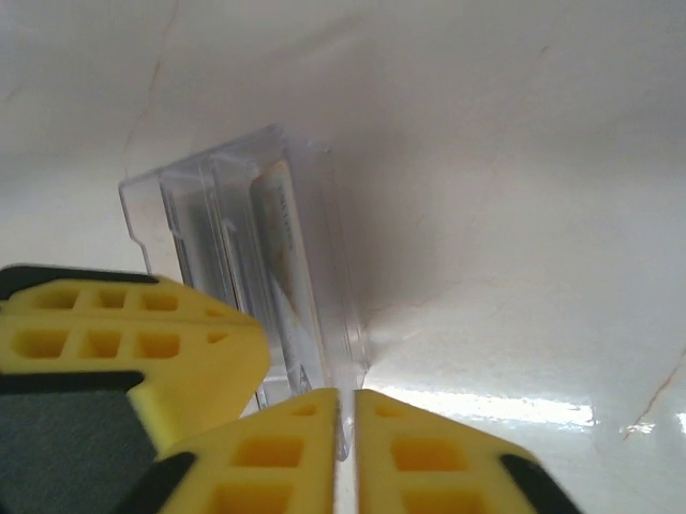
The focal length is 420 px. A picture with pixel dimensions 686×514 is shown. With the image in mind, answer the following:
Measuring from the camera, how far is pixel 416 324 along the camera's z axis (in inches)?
7.00

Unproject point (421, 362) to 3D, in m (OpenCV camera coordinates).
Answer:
(0.034, 0.045, 0.180)

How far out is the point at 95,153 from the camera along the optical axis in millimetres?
249

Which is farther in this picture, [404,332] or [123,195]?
[123,195]

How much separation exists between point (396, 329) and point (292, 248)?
6.3 centimetres

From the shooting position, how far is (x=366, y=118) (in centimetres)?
17.0

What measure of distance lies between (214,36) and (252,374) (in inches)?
6.33

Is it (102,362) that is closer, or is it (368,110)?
(102,362)

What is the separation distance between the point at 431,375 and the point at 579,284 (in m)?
0.07

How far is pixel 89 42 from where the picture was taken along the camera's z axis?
0.23 metres

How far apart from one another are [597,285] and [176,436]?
0.14m

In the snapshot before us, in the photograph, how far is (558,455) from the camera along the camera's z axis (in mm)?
161

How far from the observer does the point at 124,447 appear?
0.302ft

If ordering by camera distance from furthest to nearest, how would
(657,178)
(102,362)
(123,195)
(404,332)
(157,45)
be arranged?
(123,195)
(157,45)
(404,332)
(657,178)
(102,362)

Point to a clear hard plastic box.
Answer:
(214,203)

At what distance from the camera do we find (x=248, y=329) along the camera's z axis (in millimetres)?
116

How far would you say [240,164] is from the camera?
14.8cm

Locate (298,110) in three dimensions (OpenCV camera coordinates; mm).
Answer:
(-19, -64, 183)
